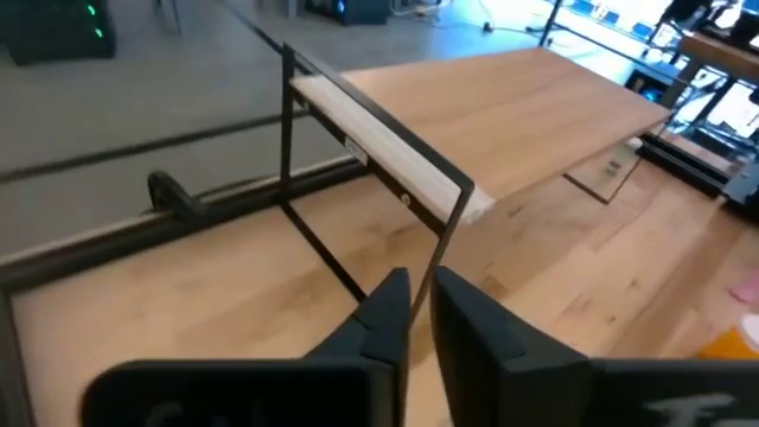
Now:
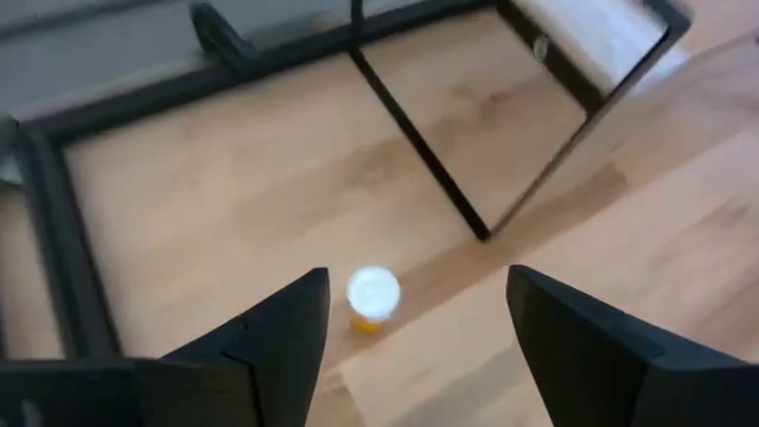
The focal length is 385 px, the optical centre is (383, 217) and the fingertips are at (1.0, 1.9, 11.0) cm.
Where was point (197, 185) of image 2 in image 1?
[143, 318]
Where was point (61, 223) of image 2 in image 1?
[2, 363]
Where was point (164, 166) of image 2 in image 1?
[112, 304]
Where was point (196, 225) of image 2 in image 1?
[140, 354]
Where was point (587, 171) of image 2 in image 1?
[473, 282]
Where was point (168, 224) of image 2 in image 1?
[113, 355]
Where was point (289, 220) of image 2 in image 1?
[231, 340]
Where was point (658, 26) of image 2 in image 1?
[457, 186]
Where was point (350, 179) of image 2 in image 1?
[283, 303]
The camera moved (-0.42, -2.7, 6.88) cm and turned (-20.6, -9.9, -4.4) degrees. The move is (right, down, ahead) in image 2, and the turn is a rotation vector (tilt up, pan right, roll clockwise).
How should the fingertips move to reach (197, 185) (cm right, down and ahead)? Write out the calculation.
Match in image 1: (143, 318)
Lens distortion: small
With the camera's turn undone = (143, 318) rotated by (20.6, 9.9, 4.4) degrees = (230, 160)
Disparity in x = 230 - 197 = 33 px
Pixels from centre = 230 - 383 = -153 px
Depth = (focal length * move right - pixels from centre * move ahead) / disparity = (385 * (-0.42) - (-153) * 6.88) / 33 = (-161.7 - (-1052.64)) / 33 = 890.94 / 33 = 27.0 cm
Right of the camera = (x - centre x) * depth / focal length = (197 - 383) * 27.0 / 385 = -13.0 cm
Down from the camera = (y - centre y) * depth / focal length = (185 - 217) * 27.0 / 385 = -2.2 cm
Offset = (right, down, depth) - fingertips = (-13.0, -2.2, 27.0) - (1.0, 1.9, 11.0) = (-14.0, -4.1, 16.0) cm
Is that point where the fingertips would close? no
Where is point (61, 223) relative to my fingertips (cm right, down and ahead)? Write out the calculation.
Match in image 1: (2, 363)
Lens distortion: small
With the camera's turn undone = (2, 363) rotated by (20.6, 9.9, 4.4) degrees = (126, 187)
Disparity in x = 126 - 61 = 65 px
Pixels from centre = 126 - 383 = -257 px
Depth = (focal length * move right - pixels from centre * move ahead) / disparity = (385 * (-0.42) - (-257) * 6.88) / 65 = (-161.7 - (-1768.16)) / 65 = 1606.46 / 65 = 24.7 cm
Right of the camera ~ -21.0 cm
Down from the camera ~ 0.4 cm
Offset = (right, down, depth) - fingertips = (-21.0, 0.4, 24.7) - (1.0, 1.9, 11.0) = (-22.0, -1.5, 13.7) cm
Is that point where the fingertips would close? no
